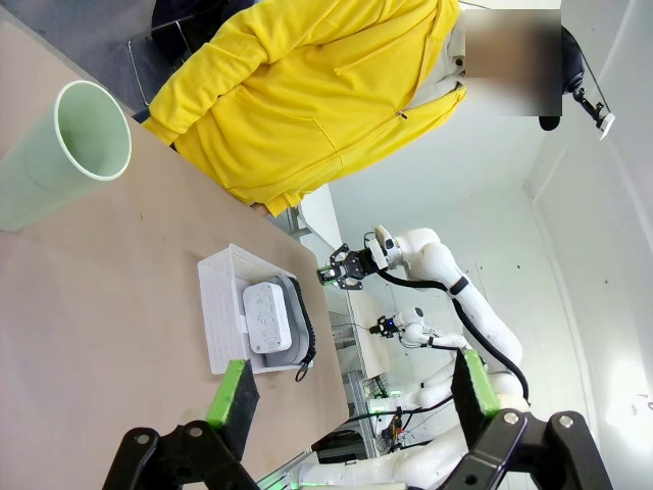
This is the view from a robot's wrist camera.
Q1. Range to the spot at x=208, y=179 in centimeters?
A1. About 72.7 centimeters from the camera.

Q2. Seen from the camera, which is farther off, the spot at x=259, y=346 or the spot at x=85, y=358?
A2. It's the spot at x=259, y=346.

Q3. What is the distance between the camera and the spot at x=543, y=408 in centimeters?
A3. Roughly 300.7 centimeters.

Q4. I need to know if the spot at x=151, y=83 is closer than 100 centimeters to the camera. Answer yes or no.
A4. No.

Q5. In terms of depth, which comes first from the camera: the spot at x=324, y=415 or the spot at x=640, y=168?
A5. The nearer one is the spot at x=324, y=415.

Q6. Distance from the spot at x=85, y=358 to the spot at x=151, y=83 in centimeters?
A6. approx 235.5 centimeters

